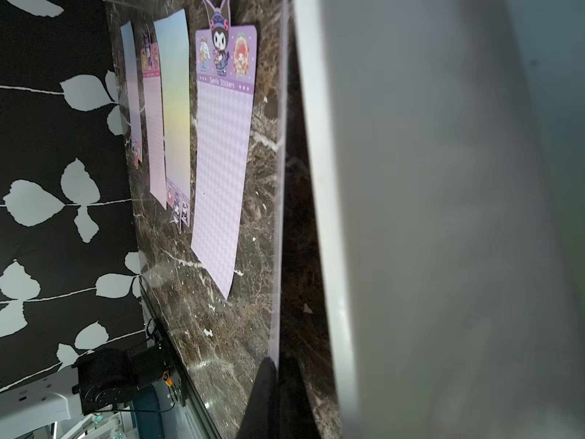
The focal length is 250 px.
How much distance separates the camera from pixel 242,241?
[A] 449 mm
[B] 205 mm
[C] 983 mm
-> B
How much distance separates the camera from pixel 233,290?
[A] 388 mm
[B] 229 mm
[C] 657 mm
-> B
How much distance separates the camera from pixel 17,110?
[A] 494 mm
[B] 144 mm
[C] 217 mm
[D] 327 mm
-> A
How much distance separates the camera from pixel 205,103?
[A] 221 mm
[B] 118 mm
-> A
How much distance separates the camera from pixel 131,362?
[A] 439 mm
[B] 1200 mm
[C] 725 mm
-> A
